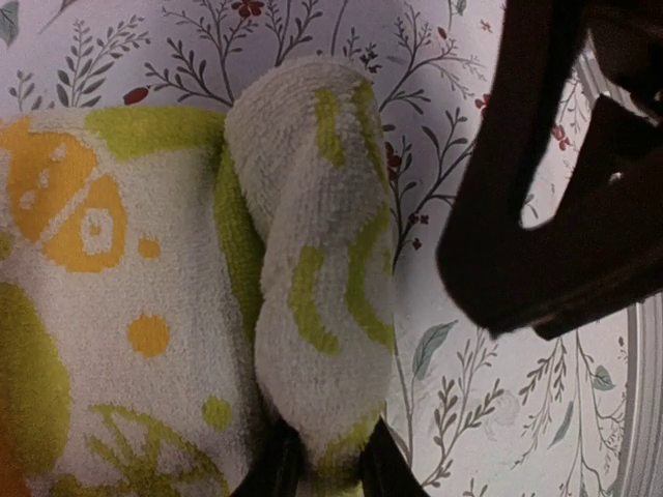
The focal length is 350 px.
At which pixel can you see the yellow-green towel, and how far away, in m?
(311, 259), 0.073 m

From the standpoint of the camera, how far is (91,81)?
9.9 centimetres

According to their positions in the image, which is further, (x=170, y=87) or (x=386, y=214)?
(x=170, y=87)

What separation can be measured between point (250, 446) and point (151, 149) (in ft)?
0.273

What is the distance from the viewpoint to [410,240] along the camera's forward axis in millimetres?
127

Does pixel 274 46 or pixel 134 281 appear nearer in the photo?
pixel 134 281

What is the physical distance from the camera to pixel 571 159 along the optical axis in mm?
175

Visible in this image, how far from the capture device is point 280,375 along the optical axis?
0.072m

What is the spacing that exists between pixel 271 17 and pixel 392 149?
0.076 metres

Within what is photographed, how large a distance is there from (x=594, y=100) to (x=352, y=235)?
0.855 feet

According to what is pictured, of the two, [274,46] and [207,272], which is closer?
[207,272]

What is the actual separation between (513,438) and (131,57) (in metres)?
0.224

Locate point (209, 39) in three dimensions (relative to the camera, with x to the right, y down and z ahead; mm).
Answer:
(-46, -79, 116)

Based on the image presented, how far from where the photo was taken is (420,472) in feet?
0.368

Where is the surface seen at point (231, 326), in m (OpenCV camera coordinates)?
(-0.025, 0.022, 0.088)

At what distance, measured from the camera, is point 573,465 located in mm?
140

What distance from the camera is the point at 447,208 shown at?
5.32 inches

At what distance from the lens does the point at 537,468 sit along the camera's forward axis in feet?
0.428
